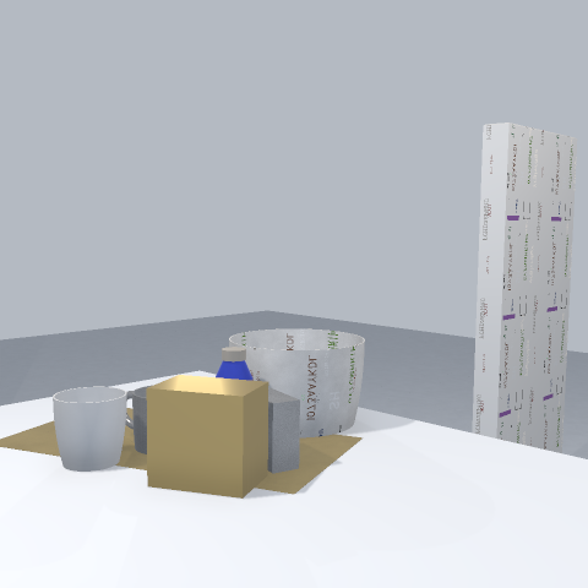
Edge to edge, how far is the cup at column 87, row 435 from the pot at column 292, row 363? ~162 millimetres
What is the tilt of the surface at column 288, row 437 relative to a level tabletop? ~90 deg
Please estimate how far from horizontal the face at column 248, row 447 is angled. ~90 deg
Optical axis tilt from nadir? ~84 deg
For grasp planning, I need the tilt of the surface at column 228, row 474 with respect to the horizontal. ~90 deg
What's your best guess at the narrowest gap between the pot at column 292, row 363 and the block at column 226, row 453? ~128 millimetres
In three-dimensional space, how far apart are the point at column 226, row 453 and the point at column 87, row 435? ~171 millimetres
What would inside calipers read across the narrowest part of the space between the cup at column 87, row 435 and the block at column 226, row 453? ~59 millimetres
